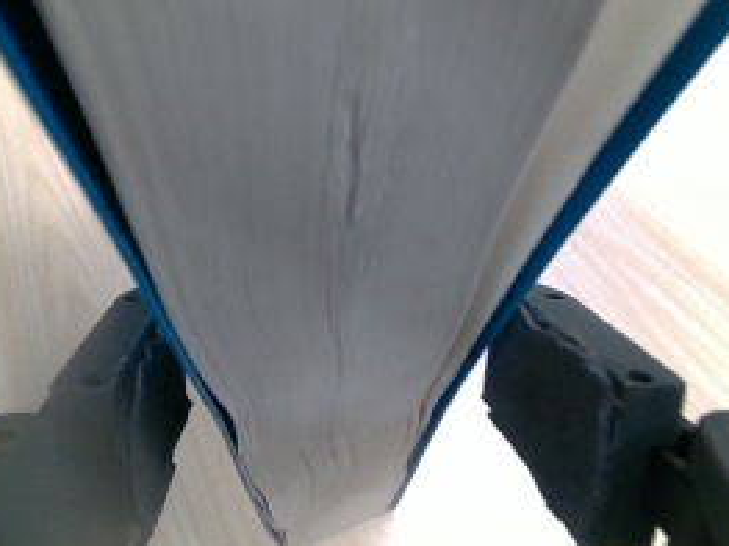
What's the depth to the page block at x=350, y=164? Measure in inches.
2.1 inches
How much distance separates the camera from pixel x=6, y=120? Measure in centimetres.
31.8 centimetres
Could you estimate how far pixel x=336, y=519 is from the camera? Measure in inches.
7.8 inches
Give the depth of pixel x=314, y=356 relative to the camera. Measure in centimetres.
8.1 centimetres
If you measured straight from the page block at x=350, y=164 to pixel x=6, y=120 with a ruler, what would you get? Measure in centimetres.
34.0 centimetres
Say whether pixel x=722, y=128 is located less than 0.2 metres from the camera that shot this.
No
